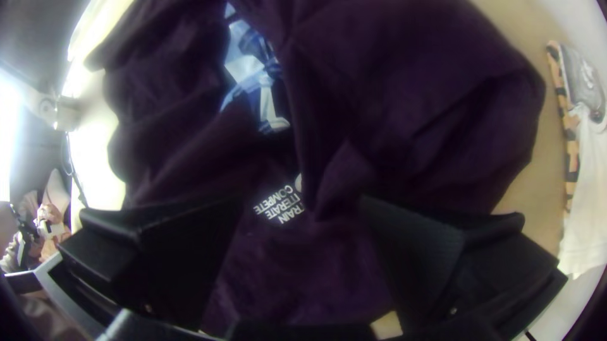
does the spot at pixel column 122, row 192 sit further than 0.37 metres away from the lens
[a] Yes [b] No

b

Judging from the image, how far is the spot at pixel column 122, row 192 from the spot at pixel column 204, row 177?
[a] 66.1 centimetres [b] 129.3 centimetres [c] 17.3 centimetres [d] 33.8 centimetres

c

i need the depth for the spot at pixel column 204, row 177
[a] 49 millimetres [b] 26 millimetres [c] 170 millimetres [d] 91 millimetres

c

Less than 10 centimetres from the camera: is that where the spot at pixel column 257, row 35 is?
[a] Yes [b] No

b

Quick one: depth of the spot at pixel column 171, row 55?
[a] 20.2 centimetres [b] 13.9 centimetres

a

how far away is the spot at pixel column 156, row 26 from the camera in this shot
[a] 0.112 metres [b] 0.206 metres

b

